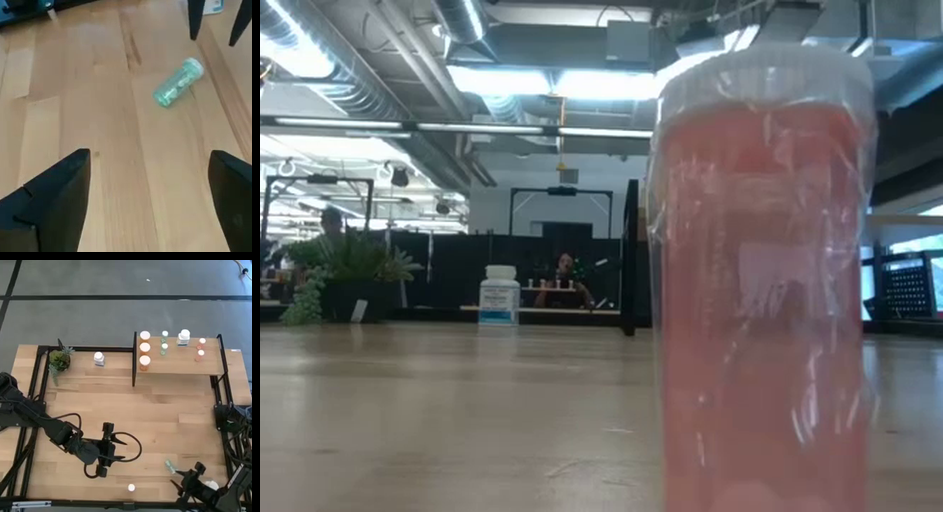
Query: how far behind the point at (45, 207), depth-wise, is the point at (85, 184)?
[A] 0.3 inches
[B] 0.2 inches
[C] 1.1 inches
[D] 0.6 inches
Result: C
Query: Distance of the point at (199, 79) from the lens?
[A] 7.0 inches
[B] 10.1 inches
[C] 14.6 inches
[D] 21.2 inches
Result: C
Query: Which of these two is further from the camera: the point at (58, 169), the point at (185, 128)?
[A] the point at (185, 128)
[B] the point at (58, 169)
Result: A
